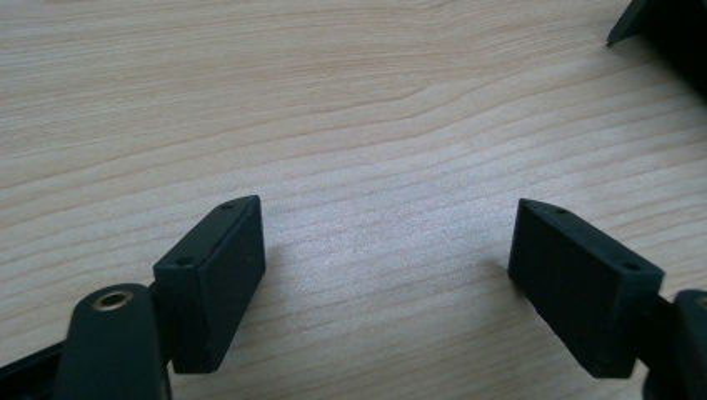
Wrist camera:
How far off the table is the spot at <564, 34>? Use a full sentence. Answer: Relative to the table, the height of the spot at <564, 34> is 0.0 centimetres.
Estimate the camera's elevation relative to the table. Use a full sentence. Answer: The camera is 10.6 centimetres above the table.
